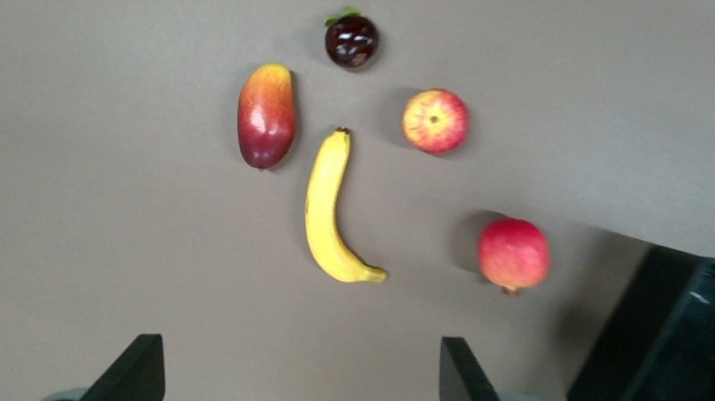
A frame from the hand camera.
What is the projected distance from the fingertips to the banana near (331, 207) along the approach direction in m? Roughly is fine. 0.39 m.
Work out how far left or right the banana near (331, 207) is from the claw. (in m) Roughly is fine. Right 0.01 m.
